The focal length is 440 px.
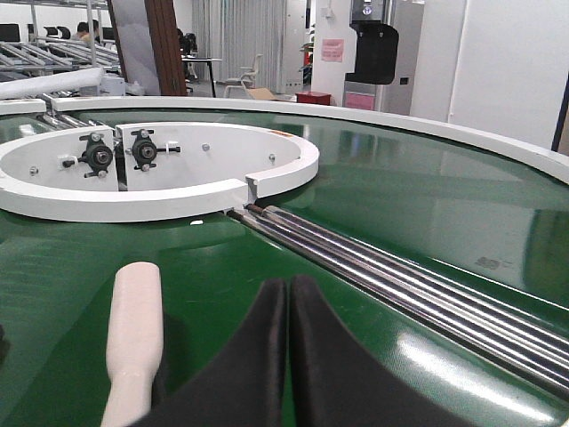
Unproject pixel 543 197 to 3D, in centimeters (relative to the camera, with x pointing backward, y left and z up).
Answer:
(-80.3, -47.1, 0.1)

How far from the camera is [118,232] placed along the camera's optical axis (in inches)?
23.26

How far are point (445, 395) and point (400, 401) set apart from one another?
30.9 centimetres

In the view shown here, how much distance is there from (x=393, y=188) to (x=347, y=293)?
40.6 centimetres

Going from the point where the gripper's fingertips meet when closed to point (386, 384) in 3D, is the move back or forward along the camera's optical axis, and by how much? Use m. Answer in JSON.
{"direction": "back", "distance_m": 0.047}

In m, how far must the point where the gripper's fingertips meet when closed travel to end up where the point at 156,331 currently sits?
0.243

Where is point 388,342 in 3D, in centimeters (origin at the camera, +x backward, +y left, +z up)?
(-39.8, -9.4, -13.0)

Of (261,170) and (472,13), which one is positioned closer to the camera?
(261,170)

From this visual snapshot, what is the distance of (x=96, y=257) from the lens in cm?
52.5

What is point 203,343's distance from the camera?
0.386 meters

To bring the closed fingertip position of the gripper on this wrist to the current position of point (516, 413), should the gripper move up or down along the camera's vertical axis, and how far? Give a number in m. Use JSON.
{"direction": "down", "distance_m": 0.126}

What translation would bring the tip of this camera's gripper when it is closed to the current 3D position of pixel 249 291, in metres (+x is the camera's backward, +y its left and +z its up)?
(-0.348, 0.037, -0.069)

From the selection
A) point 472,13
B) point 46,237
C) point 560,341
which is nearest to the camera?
point 560,341

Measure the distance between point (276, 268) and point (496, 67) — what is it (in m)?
3.314

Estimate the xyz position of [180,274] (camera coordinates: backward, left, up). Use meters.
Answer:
(-0.498, 0.118, -0.086)

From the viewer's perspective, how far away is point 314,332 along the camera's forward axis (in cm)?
9.0

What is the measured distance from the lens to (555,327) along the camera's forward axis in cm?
42.9

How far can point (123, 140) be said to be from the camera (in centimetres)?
108.0

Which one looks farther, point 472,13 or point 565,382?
point 472,13

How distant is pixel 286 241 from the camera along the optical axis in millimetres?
591

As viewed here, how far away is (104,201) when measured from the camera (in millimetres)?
603

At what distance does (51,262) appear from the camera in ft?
1.672

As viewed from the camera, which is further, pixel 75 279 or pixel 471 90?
pixel 471 90

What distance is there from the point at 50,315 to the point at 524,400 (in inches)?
16.29

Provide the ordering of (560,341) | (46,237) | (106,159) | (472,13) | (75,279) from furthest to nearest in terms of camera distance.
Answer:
(472,13)
(106,159)
(46,237)
(75,279)
(560,341)

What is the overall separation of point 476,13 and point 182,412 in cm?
376.4

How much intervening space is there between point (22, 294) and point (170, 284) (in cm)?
14.5
